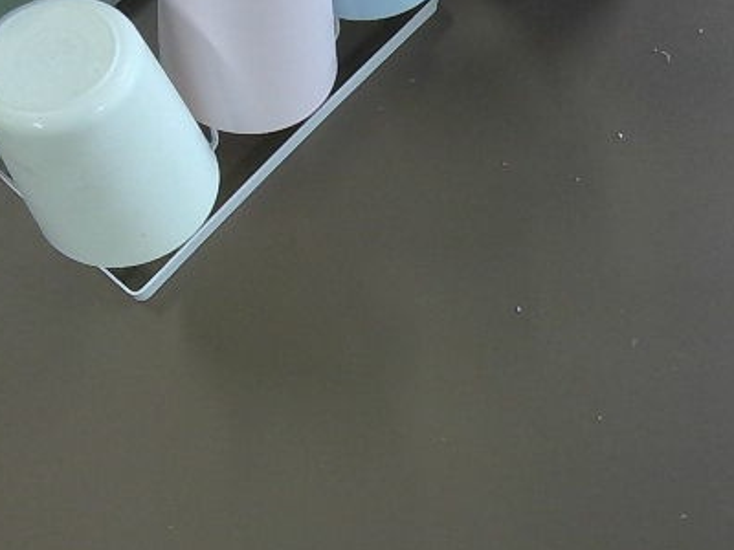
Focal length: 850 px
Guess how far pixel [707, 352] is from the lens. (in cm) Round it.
42
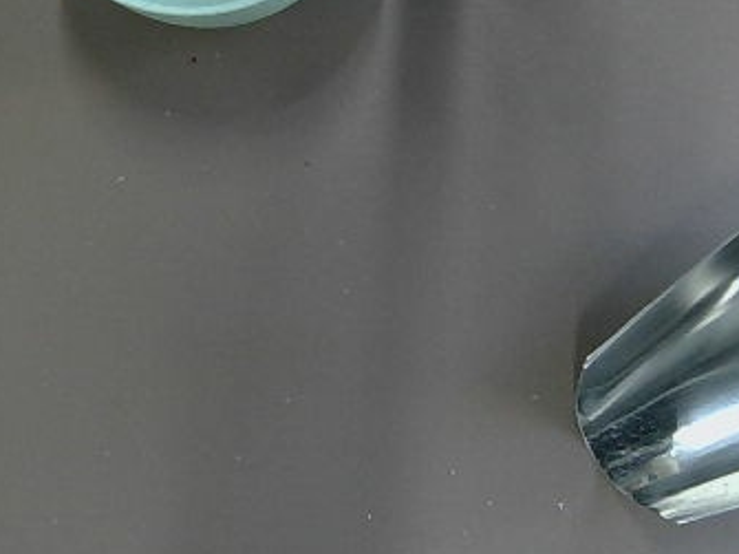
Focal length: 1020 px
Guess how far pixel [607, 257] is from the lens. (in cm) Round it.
40
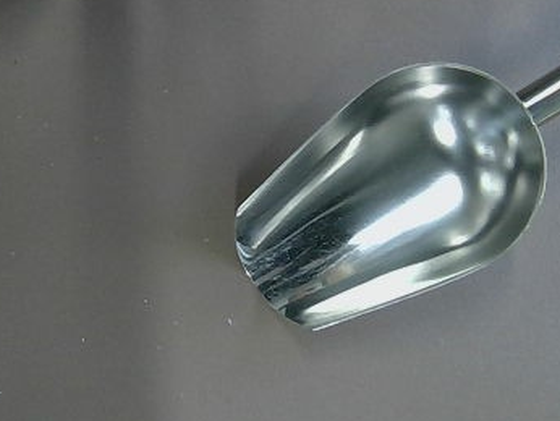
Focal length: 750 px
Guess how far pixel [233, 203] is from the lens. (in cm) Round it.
38
